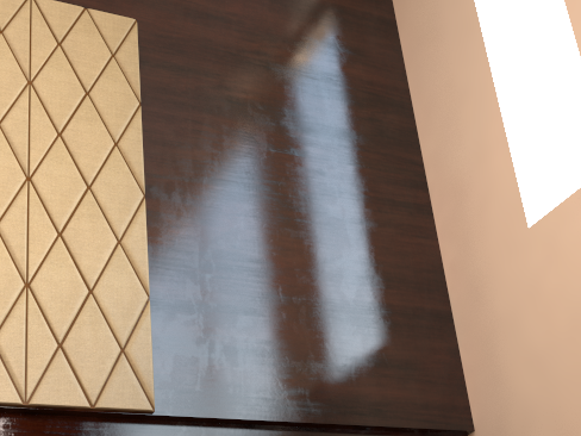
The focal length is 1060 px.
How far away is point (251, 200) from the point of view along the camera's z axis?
5.87 meters

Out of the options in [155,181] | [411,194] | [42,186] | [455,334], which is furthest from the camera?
[411,194]

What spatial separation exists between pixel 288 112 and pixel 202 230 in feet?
3.56

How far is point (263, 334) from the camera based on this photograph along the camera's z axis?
5.47 metres

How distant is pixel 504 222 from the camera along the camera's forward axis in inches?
228

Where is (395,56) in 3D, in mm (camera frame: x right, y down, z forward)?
(700, -1068, 7002)

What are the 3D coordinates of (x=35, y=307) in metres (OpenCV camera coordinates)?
(-1.19, 0.42, 4.95)

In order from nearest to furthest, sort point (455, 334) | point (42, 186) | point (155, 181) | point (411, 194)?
1. point (42, 186)
2. point (155, 181)
3. point (455, 334)
4. point (411, 194)

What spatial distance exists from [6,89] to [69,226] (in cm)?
82

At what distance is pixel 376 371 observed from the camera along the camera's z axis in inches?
223

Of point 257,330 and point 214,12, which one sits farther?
point 214,12

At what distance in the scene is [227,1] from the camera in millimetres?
6551

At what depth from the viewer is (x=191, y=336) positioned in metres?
5.27

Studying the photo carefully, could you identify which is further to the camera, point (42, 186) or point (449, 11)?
point (449, 11)

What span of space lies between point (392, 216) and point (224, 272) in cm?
124

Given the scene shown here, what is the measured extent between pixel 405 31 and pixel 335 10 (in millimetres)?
498

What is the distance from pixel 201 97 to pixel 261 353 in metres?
1.58

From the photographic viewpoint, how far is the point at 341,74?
6.69 meters

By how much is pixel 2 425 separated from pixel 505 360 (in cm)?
259

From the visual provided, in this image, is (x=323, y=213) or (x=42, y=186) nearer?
(x=42, y=186)

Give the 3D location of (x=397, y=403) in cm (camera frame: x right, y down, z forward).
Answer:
(57, 99, 563)

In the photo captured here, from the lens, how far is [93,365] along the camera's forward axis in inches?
194

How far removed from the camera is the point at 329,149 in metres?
6.32
